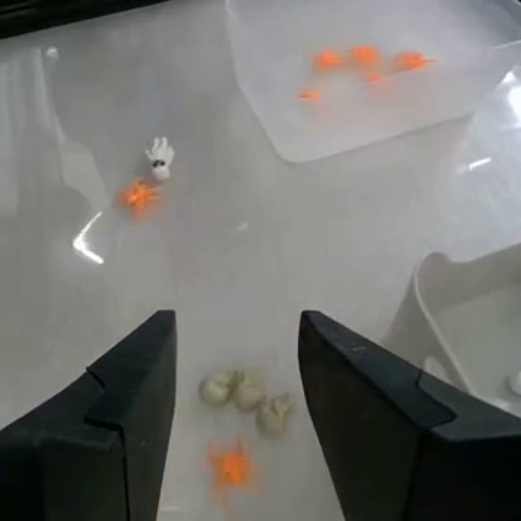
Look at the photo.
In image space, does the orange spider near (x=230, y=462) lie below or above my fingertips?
In the picture, the orange spider near (x=230, y=462) is below the fingertips.
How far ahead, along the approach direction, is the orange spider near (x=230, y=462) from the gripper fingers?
9.1 centimeters more.
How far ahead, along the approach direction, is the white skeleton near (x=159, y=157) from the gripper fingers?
24.3 centimeters more.
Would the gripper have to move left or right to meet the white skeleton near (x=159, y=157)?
Left!
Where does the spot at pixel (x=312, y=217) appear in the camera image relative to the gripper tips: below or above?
In the camera image, the spot at pixel (x=312, y=217) is above the gripper tips.
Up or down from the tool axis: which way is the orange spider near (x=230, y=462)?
Go down.
